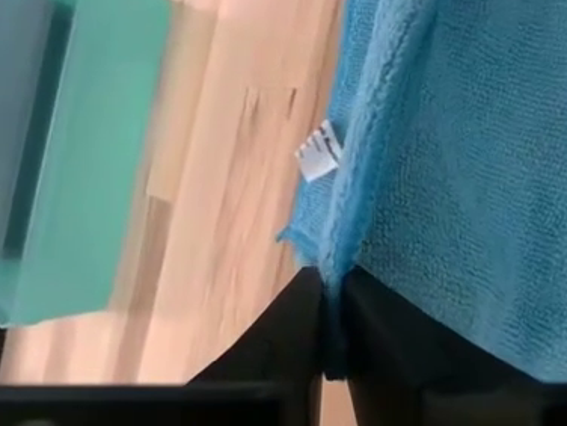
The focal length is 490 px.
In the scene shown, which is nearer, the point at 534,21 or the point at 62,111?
the point at 534,21

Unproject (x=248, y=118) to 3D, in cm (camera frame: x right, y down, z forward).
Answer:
(-2.0, -5.3, 27.5)

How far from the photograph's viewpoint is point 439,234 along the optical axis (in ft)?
0.617

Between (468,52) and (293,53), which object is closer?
(468,52)

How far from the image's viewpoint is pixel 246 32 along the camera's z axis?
0.934 feet

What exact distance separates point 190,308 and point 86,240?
0.096 meters

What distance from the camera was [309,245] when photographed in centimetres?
22.9

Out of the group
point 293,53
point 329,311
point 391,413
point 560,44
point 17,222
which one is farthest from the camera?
point 17,222

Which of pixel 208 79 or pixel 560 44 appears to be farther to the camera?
pixel 208 79

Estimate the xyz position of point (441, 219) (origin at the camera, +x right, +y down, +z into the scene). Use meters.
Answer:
(0.061, 0.003, 0.188)

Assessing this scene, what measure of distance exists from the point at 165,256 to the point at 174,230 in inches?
0.71

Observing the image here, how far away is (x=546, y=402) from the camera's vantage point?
0.035 meters

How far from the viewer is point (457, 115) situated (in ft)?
0.617

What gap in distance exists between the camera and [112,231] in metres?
0.344

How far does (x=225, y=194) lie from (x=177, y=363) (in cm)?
10.6

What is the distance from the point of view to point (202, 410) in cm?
3.5

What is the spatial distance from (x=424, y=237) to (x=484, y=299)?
32 millimetres

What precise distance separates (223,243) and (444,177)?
133mm

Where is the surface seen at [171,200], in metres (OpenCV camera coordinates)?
(-0.073, -0.008, 0.316)

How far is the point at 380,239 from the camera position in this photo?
20.2 centimetres

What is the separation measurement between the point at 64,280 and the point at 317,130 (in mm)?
204

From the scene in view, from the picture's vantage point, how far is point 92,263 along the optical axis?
337mm

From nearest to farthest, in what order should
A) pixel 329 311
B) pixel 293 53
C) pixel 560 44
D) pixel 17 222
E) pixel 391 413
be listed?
pixel 391 413
pixel 329 311
pixel 560 44
pixel 293 53
pixel 17 222
